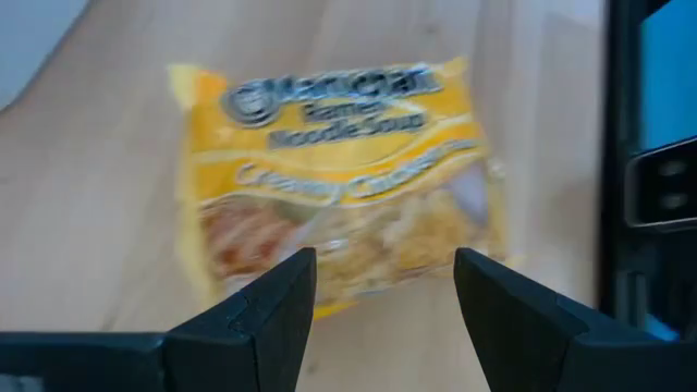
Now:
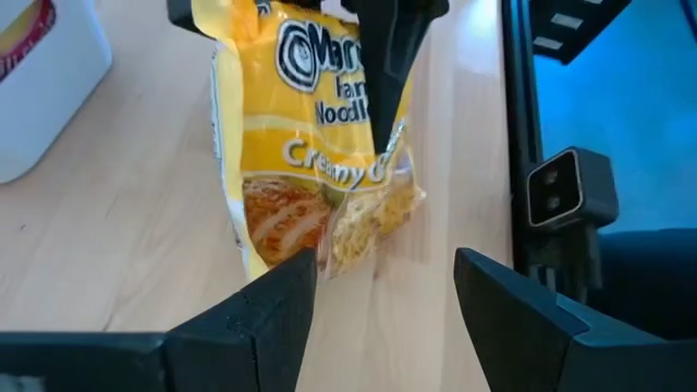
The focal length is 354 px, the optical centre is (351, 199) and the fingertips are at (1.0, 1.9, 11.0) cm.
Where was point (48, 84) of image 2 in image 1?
out of view
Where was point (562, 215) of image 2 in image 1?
[685, 219]
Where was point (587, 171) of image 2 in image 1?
out of view
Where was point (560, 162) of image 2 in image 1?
[685, 152]
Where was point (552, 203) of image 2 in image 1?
[670, 201]
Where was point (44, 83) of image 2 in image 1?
out of view
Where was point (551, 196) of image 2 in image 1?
[670, 192]
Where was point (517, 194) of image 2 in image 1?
[610, 183]
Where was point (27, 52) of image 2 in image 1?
out of view
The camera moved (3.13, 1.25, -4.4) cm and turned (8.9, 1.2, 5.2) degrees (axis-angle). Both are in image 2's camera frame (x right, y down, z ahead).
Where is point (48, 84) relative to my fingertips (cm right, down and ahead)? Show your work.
In image 1: out of view, so can't triangulate
Depth ≈ 19.7 cm
Right of the camera ≈ -17.1 cm
Down from the camera ≈ -6.5 cm
Offset = (right, down, depth) - fingertips = (-17.1, -6.5, 19.7) - (1.0, 1.9, 11.0) = (-18.1, -8.4, 8.7) cm
Between the fingers? no
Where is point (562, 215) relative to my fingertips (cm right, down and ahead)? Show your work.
In image 1: (685, 219)
Lens distortion: small
Without the rotation = (685, 219) rotated by (-8.9, -1.2, -5.2) degrees = (679, 244)
Disparity in x = 679 - 562 = 117 px
Pixels from centre = 679 - 351 = 328 px
Depth = (focal length × move right - pixels from centre × move ahead) / disparity = (354 × 3.13 - 328 × (-4.4)) / 117 = (1108.02 - (-1443.2)) / 117 = 2551.22 / 117 = 21.8 cm
Right of the camera = (x - centre x) × depth / focal length = (562 - 351) × 21.8 / 354 = 13.0 cm
Down from the camera = (y - centre y) × depth / focal length = (215 - 199) × 21.8 / 354 = 1.0 cm
Offset = (right, down, depth) - fingertips = (13.0, 1.0, 21.8) - (1.0, 1.9, 11.0) = (12.0, -0.9, 10.8) cm
Between the fingers? no
